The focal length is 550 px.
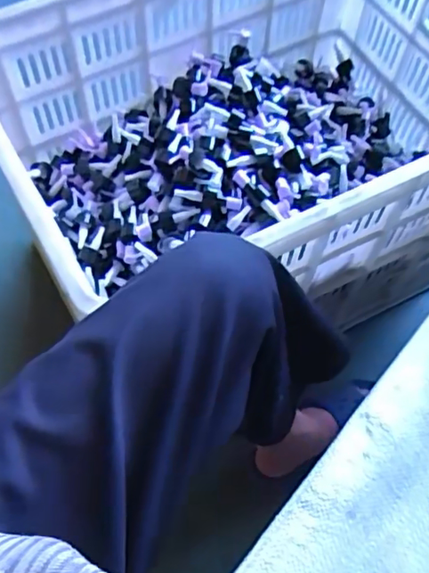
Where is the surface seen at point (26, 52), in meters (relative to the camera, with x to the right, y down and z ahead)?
(-0.260, -0.314, 0.793)

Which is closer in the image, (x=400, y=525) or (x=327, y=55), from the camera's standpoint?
(x=400, y=525)

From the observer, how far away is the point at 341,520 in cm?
40.2

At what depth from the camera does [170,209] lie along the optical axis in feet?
2.49

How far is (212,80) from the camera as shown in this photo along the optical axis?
0.85 metres

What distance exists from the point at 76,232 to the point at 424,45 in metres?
0.59

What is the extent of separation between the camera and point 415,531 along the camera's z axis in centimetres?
39.8

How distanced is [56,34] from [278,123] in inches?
12.84

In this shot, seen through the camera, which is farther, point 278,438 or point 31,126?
point 31,126

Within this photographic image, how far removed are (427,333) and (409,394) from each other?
6.1cm

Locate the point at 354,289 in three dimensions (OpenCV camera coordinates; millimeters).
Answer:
(223, 9, 893)

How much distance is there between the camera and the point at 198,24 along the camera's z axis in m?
0.92

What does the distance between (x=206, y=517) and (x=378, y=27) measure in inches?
32.46

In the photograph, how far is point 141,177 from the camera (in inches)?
32.11

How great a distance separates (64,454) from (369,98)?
0.85 metres

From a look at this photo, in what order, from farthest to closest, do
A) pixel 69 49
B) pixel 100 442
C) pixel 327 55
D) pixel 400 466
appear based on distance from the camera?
1. pixel 327 55
2. pixel 69 49
3. pixel 400 466
4. pixel 100 442

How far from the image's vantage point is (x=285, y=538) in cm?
39.6

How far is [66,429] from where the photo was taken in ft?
1.27

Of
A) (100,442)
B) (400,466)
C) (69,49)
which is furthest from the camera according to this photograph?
(69,49)

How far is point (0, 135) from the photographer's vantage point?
0.67 m

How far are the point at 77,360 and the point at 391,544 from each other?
0.906 feet

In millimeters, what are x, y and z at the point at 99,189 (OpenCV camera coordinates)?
(-181, -145, 871)
